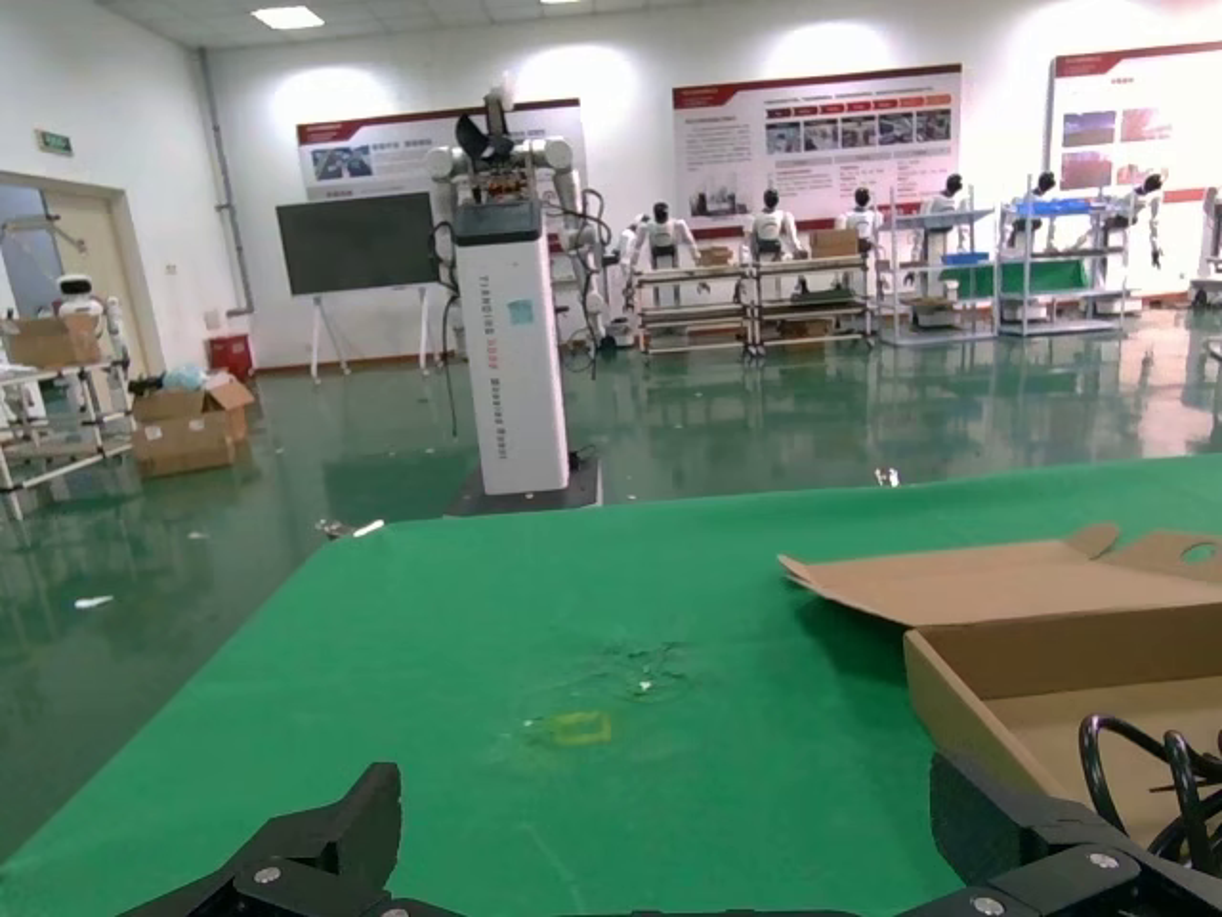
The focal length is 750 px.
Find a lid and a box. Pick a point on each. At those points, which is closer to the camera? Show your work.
Lid: at (1075, 574), depth ~ 63.0 cm
Box: at (35, 342), depth ~ 429.2 cm
Comparison: 63.0 < 429.2
Closer: lid
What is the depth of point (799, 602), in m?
0.663
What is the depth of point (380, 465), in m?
3.989
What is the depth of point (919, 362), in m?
5.014
